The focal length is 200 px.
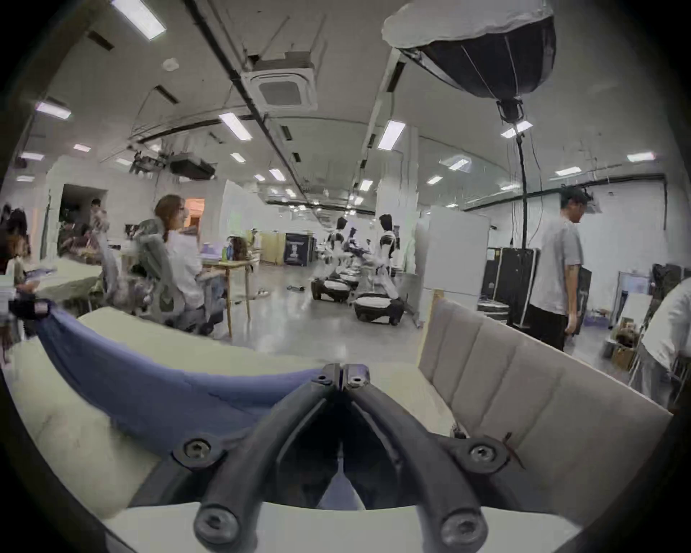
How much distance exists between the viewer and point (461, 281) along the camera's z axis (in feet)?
9.143

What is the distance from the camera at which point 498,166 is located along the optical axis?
18.414 ft

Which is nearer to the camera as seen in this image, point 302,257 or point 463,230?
point 463,230

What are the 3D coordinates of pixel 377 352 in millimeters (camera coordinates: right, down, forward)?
(333, 799, 2050)

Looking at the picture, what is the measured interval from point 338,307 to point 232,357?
269.9cm

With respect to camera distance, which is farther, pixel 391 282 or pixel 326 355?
pixel 391 282

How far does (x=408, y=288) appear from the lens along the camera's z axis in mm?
3428

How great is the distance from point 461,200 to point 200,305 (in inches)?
313.57

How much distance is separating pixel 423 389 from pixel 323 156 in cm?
793.1

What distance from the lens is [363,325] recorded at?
2736mm

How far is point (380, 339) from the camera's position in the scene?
7.804 ft

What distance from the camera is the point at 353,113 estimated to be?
4.543 meters

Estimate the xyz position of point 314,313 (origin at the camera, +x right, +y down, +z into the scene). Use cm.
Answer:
(-45.8, 54.2, 297.4)

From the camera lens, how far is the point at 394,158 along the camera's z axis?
213.33 inches

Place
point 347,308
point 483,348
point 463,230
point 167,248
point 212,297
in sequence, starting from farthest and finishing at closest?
1. point 347,308
2. point 463,230
3. point 212,297
4. point 167,248
5. point 483,348

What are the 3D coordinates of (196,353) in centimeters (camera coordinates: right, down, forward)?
(-62.8, 32.1, 67.5)

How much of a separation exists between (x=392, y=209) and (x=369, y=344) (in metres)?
4.520

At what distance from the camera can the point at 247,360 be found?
73.3 centimetres

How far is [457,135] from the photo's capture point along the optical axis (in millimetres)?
4704

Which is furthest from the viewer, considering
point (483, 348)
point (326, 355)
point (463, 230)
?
point (463, 230)

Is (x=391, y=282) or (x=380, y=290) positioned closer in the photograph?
(x=391, y=282)

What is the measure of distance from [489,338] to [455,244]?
2647mm

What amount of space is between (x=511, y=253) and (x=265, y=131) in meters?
5.951
